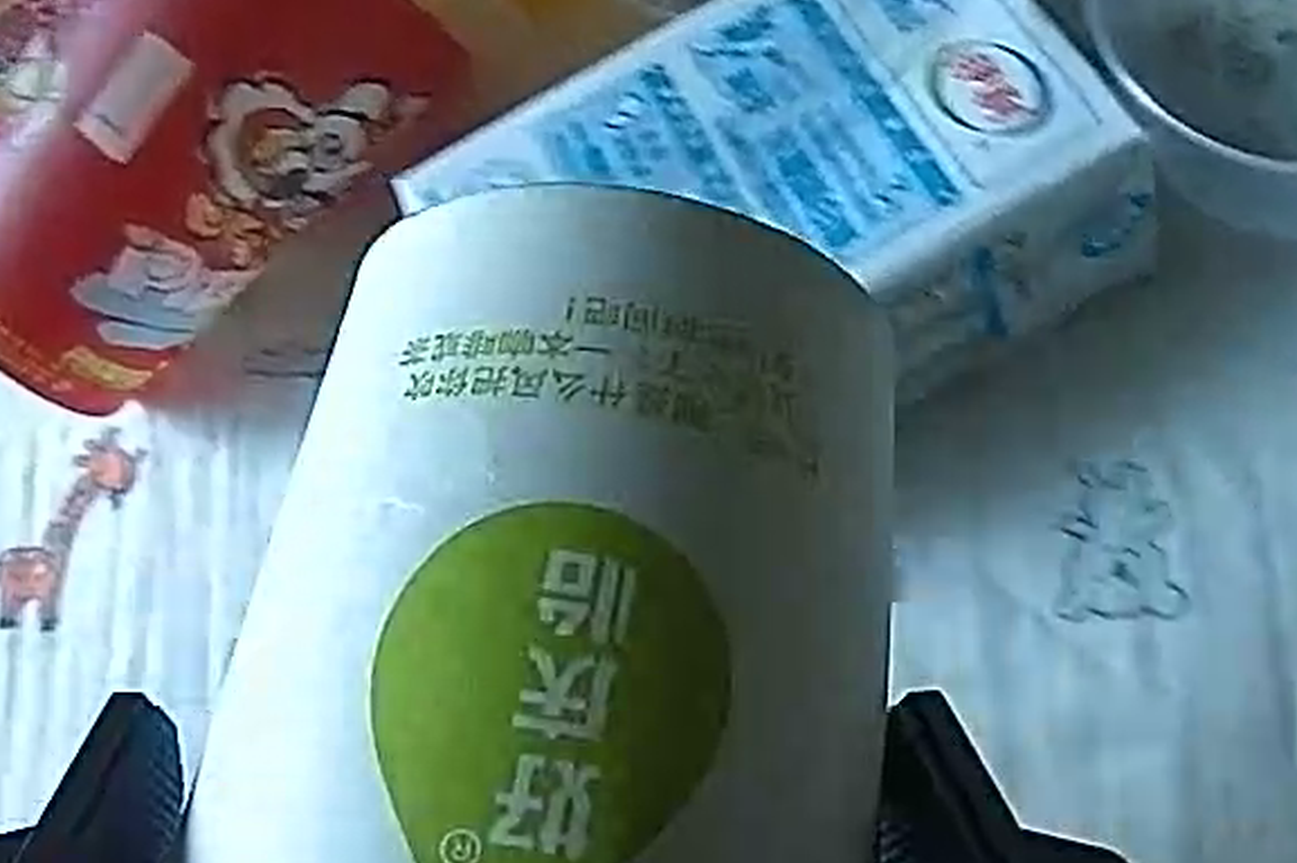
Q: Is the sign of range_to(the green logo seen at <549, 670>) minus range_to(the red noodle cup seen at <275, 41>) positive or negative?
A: Negative.
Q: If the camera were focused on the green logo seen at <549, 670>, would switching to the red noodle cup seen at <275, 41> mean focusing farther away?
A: Yes.
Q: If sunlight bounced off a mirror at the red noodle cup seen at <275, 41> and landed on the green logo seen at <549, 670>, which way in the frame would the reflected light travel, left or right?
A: Right.
